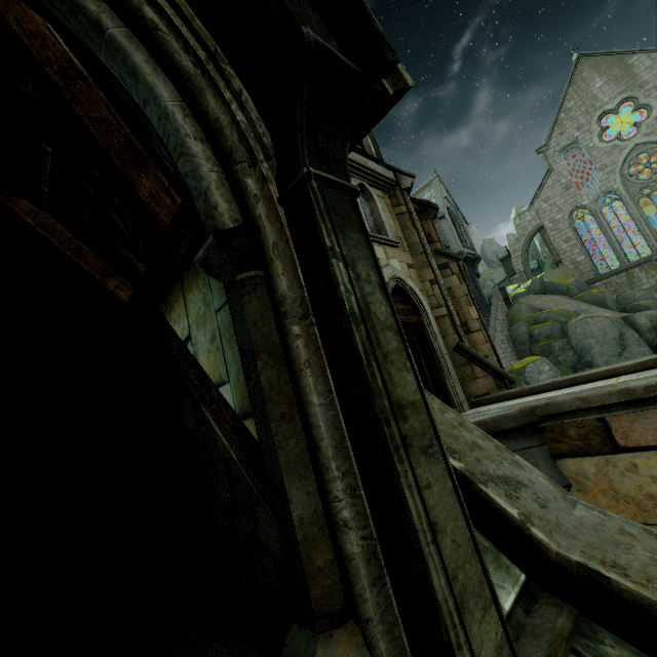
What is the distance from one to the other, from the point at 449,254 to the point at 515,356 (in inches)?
685

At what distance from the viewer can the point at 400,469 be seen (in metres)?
1.01

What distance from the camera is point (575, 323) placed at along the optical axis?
19484mm

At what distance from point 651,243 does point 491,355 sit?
93.1 feet

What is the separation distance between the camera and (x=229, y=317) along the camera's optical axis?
1844 mm

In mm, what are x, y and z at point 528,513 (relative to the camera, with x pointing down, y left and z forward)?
(837, -902, 1484)

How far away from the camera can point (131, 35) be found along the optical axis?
4.62 ft

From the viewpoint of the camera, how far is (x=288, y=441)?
1163 millimetres

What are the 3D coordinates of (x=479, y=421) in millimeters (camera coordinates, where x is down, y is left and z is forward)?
(1455, -2371, 5145)

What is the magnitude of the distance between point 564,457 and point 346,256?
5401mm

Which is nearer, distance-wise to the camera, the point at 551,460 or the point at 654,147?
the point at 551,460

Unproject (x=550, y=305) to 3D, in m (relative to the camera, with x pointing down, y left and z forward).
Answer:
(-1.90, -18.31, 27.06)

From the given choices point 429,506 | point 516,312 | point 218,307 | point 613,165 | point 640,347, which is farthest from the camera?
point 613,165

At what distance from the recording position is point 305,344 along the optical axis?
121cm

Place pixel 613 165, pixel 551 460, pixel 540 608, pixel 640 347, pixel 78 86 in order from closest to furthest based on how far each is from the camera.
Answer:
pixel 540 608 → pixel 78 86 → pixel 551 460 → pixel 640 347 → pixel 613 165

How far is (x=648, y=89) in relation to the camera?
90.9 ft

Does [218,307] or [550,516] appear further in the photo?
[218,307]

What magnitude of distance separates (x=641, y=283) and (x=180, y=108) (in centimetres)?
3841

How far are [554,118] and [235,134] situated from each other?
4295cm

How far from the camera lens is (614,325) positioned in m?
18.3

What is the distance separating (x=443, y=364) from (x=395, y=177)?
21.2ft

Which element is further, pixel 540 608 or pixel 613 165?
pixel 613 165

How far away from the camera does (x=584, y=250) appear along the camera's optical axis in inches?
1221
